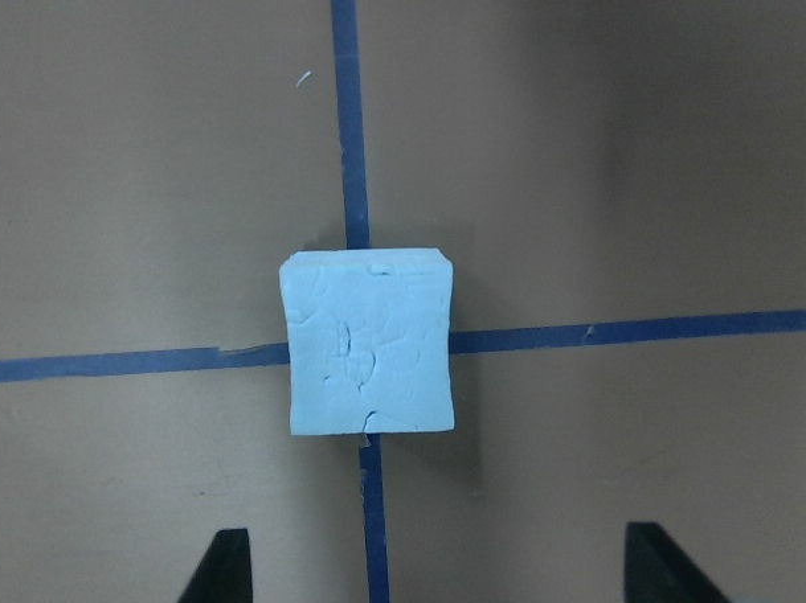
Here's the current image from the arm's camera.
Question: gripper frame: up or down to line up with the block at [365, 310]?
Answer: Up

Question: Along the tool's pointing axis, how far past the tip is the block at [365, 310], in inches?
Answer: 2.1 inches

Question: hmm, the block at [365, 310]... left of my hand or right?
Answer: Left

